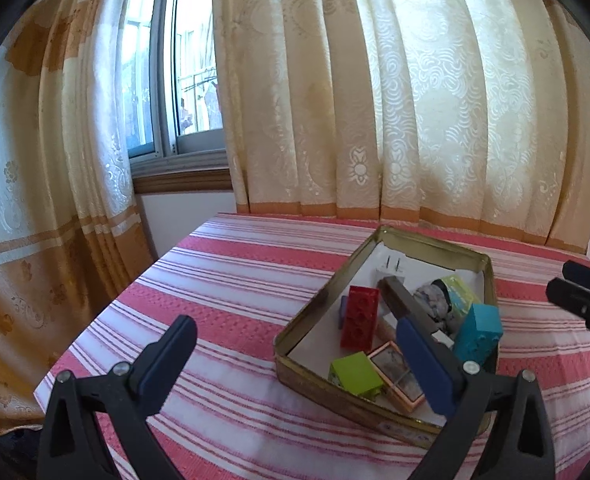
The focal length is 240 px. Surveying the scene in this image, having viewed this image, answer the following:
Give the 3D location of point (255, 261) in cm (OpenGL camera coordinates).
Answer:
(-6.5, -3.4, -38.9)

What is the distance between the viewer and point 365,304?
0.224 meters

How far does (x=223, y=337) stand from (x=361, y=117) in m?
0.425

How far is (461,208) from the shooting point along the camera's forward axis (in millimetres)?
424

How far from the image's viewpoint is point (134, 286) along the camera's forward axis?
0.330 m

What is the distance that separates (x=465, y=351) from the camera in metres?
0.162

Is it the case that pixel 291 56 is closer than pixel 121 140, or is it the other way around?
pixel 291 56

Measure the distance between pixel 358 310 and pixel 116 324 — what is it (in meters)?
0.319

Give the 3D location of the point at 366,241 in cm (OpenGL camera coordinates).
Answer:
(10.2, -0.2, -33.2)

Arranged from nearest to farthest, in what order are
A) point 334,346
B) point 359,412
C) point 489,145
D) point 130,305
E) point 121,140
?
point 359,412 → point 334,346 → point 130,305 → point 489,145 → point 121,140

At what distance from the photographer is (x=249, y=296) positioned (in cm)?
31.2

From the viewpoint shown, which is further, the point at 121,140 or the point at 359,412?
the point at 121,140

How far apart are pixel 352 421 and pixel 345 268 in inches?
6.99

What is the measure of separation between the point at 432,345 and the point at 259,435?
0.539ft

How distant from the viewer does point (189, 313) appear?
281mm

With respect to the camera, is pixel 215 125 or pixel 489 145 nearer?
pixel 489 145

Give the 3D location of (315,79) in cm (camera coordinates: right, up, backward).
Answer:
(3.8, 30.7, -38.5)

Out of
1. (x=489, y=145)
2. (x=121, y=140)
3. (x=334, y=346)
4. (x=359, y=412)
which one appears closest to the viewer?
(x=359, y=412)

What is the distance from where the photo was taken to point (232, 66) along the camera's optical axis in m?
0.401

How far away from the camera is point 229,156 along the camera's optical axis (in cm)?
51.3

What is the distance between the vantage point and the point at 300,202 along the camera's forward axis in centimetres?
52.9

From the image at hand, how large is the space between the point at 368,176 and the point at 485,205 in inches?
11.38

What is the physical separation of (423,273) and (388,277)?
0.397ft
